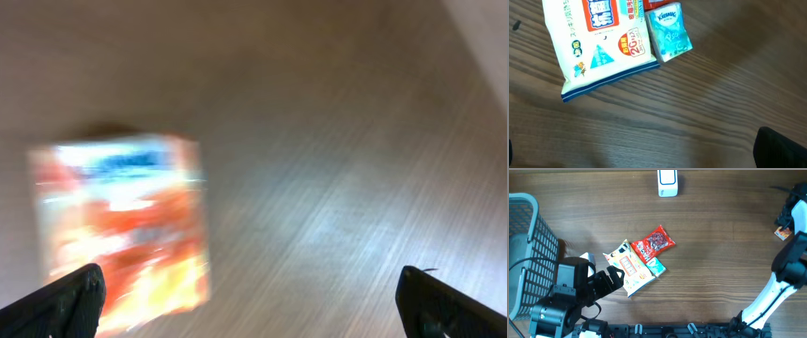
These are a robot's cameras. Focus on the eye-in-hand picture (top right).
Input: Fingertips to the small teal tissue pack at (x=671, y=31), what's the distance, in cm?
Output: 25.6 centimeters
